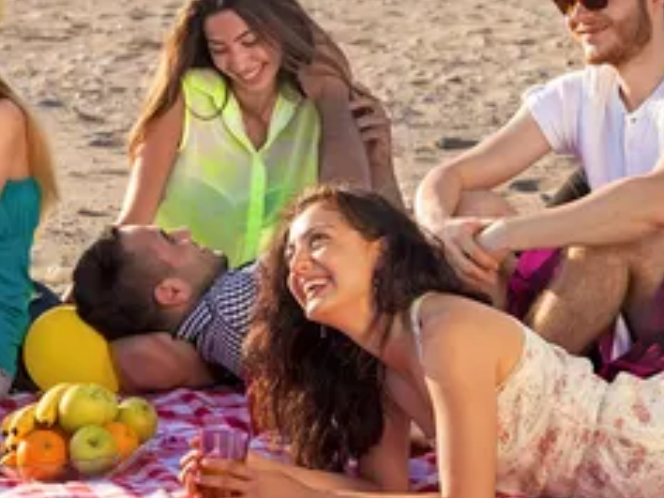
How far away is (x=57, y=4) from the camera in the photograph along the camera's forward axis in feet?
41.5

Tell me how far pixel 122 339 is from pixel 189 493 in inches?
47.3

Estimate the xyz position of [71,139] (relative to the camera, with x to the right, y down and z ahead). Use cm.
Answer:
(-111, -47, 1007)

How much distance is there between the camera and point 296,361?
5.32 meters

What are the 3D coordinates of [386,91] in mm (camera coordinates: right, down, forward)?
(251, -721, 10858)

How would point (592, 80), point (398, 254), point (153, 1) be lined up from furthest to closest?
point (153, 1) → point (592, 80) → point (398, 254)

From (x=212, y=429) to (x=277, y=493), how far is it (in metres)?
0.33

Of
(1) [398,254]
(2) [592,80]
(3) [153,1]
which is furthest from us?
(3) [153,1]

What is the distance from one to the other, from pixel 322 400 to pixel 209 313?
42.7 inches

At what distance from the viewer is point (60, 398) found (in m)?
5.63

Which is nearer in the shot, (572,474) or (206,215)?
(572,474)

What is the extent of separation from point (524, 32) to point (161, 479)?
654 cm

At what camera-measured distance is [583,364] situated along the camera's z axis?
5.24 m

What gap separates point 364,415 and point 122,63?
6.37 m

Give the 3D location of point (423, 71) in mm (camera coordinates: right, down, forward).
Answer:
(431, -836, 11185)

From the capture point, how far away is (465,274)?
5.70 metres

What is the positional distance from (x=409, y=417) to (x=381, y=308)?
1.09 feet

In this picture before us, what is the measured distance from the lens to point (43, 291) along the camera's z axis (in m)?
6.63

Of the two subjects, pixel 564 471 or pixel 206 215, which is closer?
pixel 564 471

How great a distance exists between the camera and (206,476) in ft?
17.0

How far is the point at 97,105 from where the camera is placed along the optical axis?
35.1 ft

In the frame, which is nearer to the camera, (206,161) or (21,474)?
(21,474)

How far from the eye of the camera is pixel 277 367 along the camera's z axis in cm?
534
